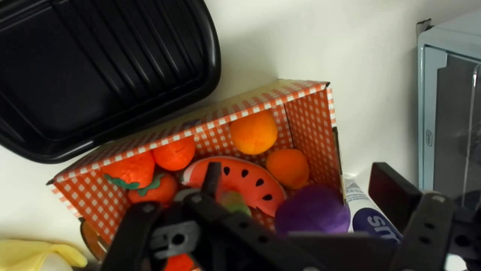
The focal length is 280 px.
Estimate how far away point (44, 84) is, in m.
0.30
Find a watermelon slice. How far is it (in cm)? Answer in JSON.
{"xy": [246, 179], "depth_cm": 33.7}
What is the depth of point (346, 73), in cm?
35.4
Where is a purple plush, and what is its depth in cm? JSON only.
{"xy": [313, 212], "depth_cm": 27.7}
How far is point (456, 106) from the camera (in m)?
0.31
